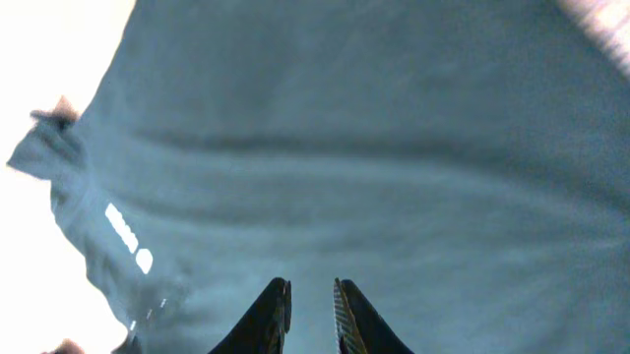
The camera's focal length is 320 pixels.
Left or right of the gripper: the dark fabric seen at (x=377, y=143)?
Right.
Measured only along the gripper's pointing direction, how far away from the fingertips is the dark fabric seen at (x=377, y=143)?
5 inches.
